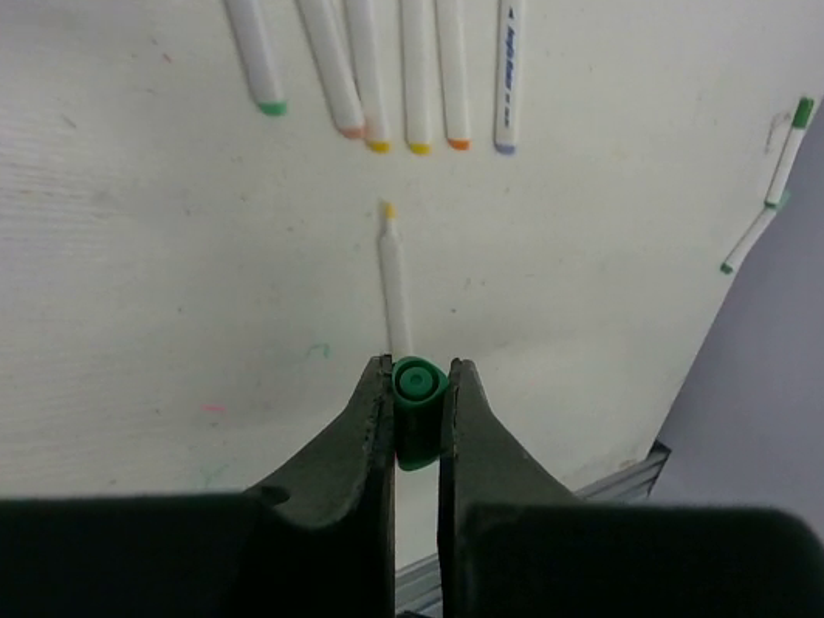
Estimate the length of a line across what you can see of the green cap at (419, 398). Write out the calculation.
Real span ≈ 2.4 cm
Edges: (419, 358), (419, 468)
Apparent span = 468 − 358 = 110 px
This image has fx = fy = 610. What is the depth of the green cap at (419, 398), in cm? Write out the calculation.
Depth = focal length × real span ÷ apparent span = 610 × 2.4 ÷ 110 = 13.3 cm
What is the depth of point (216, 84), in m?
0.237
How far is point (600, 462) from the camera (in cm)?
70.2
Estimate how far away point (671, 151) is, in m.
0.493
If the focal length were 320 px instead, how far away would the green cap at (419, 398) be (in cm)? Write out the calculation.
Depth = focal length × real span ÷ apparent span = 320 × 2.4 ÷ 110 = 7.0 cm
